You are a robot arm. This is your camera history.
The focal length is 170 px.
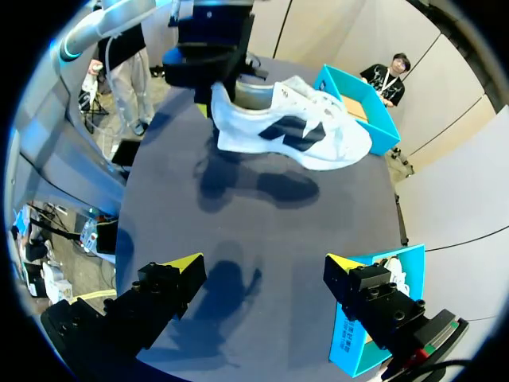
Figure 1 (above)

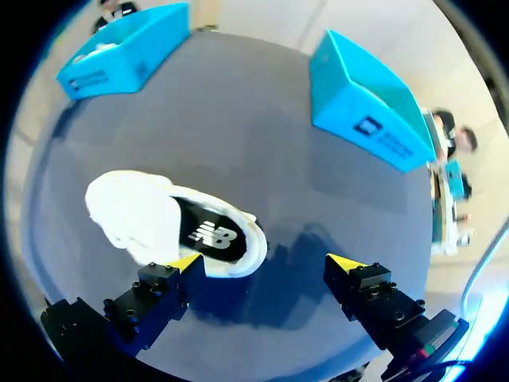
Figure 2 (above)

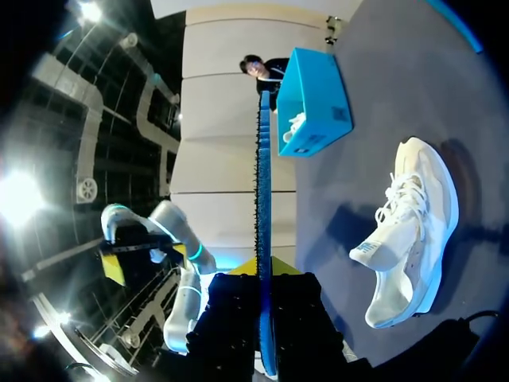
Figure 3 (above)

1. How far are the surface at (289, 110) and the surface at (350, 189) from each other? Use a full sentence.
distance from the surface at (289, 110) to the surface at (350, 189) is roughly 519 mm
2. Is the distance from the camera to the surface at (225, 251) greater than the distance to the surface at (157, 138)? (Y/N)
N
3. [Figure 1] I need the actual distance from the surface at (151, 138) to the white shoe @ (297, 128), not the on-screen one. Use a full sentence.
A string stretched from the surface at (151, 138) to the white shoe @ (297, 128) would measure 482 mm.
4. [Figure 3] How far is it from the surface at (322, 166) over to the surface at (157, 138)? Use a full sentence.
distance from the surface at (322, 166) to the surface at (157, 138) is roughly 5496 mm
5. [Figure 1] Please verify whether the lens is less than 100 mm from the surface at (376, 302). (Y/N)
Y
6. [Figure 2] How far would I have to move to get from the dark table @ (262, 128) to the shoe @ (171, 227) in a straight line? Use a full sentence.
Between the dark table @ (262, 128) and the shoe @ (171, 227), the distance is 237 mm.
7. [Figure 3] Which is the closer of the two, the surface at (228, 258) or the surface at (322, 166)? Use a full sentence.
From the camera's viewpoint, the closer of the surface at (228, 258) and the surface at (322, 166) is the surface at (322, 166).
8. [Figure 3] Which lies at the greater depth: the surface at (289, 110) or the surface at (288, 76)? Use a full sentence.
Of the surface at (289, 110) and the surface at (288, 76), the one farther from the camera is the surface at (289, 110).
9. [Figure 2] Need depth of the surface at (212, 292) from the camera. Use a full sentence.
The scene depth at the surface at (212, 292) is 222 mm.
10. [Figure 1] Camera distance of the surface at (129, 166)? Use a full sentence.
The surface at (129, 166) sits 829 mm from the camera.
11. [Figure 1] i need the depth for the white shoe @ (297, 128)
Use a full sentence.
From the lens, the white shoe @ (297, 128) is about 217 mm away.
